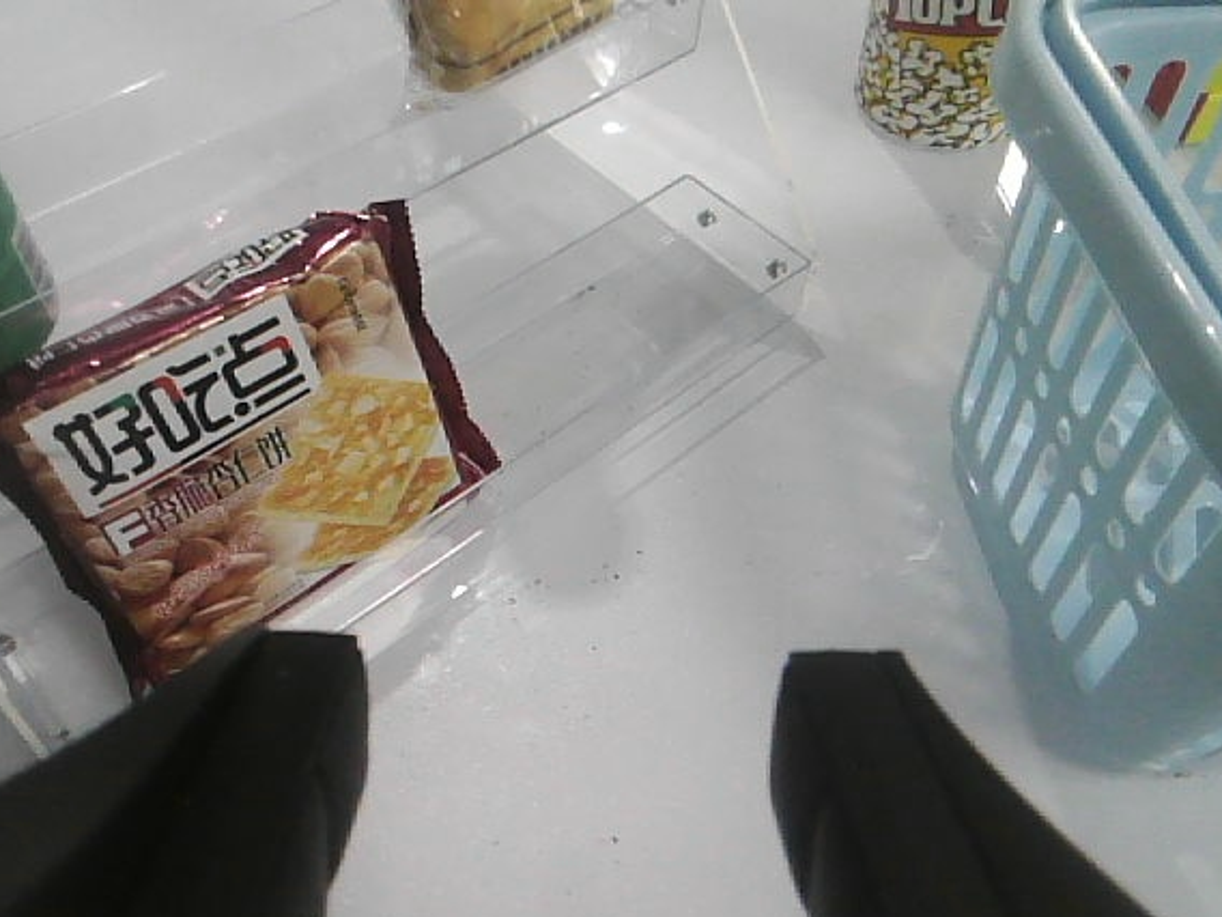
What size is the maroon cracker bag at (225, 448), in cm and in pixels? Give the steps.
Real size ≈ 13.5 cm
Edges: (49, 543), (435, 337)
Size in pixels = sqrt((435 - 49)^2 + (543 - 337)^2) = 438 px
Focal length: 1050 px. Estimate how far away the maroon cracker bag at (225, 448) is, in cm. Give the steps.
Depth = focal length * real size / size in pixels = 1050 * 13.5 / 438 = 32.4 cm
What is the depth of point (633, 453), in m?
0.438
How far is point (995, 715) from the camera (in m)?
0.373
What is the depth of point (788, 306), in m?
0.482
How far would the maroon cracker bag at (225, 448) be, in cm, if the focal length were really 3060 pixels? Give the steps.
Depth = focal length * real size / size in pixels = 3060 * 13.5 / 438 = 94.3 cm
